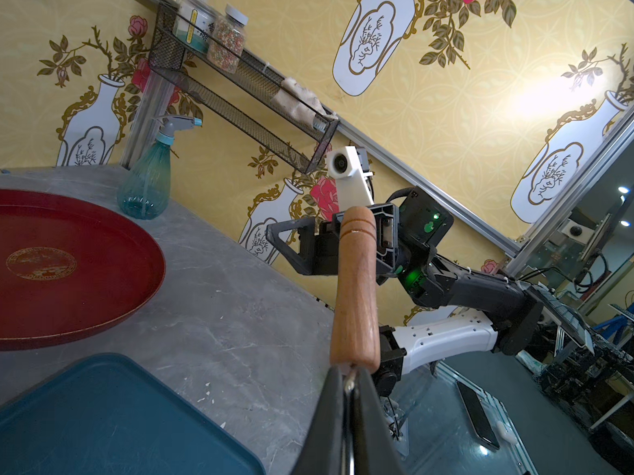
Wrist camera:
In the actual world, pixel column 31, row 242 is how far from pixel column 123, row 350? Use cm. Return JSON.
Answer: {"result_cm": 22.9}
Pixel column 90, row 126 closer than 40 centimetres to the lens? Return JSON.
Answer: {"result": false}
the depth at pixel column 31, row 242? Use cm. Return JSON.
Answer: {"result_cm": 46.4}
